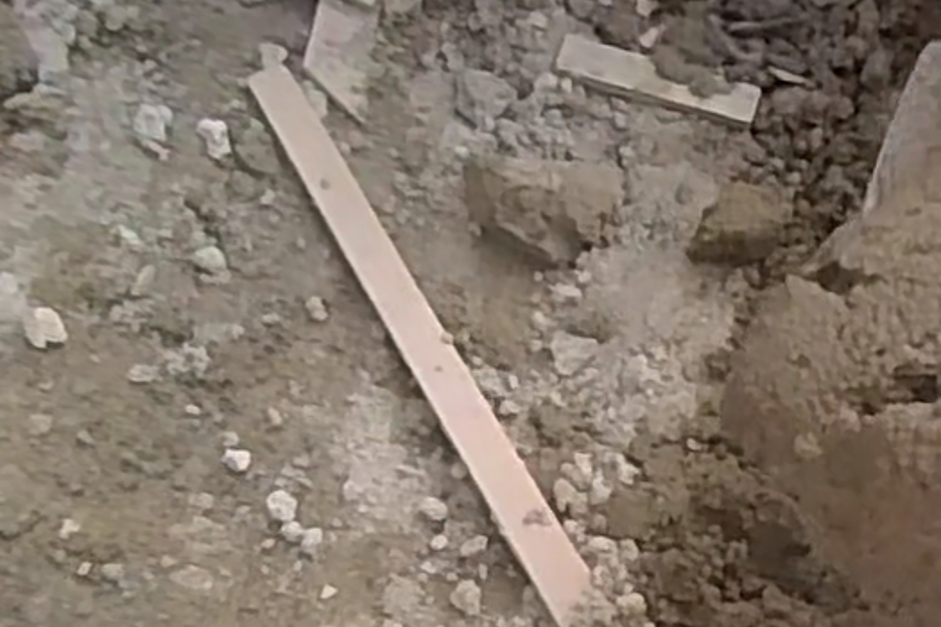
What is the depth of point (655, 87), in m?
0.488
